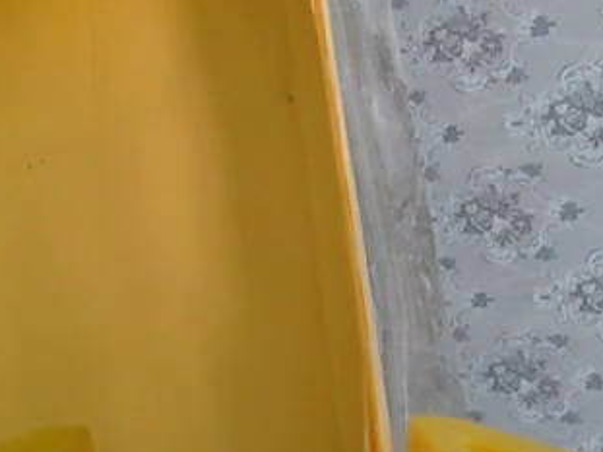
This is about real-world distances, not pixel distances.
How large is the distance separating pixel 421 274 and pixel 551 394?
0.451 ft

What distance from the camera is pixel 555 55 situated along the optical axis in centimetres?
45.9

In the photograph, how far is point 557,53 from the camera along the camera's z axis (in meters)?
0.46

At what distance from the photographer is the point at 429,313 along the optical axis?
1.575ft

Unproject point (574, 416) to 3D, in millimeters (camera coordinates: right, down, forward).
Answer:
(181, 125, 529)

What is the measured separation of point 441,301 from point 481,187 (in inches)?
3.12

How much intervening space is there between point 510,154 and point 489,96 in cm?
3.9

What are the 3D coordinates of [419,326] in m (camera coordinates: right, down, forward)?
(0.070, 0.059, 0.465)

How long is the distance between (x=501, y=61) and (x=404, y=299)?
16.1 cm

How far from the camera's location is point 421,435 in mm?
90

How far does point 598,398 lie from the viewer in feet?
1.70

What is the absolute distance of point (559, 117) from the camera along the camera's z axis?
0.47 meters

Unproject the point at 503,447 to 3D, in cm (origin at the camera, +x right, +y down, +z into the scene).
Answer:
(2.2, 2.4, 8.5)

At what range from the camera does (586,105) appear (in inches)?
18.17

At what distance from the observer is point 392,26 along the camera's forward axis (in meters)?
0.46

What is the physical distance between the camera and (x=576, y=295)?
501 millimetres
